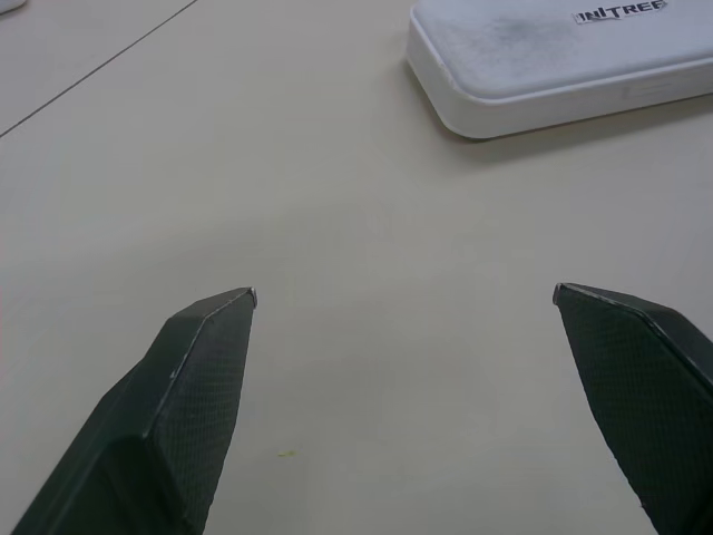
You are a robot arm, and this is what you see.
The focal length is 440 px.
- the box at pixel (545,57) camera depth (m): 0.201
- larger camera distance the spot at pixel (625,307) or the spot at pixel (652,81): spot at pixel (652,81)
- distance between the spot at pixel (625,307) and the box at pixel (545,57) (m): 0.169
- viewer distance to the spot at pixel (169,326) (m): 0.074
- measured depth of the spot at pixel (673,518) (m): 0.064
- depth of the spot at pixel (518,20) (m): 0.215
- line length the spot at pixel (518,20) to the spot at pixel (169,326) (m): 0.224
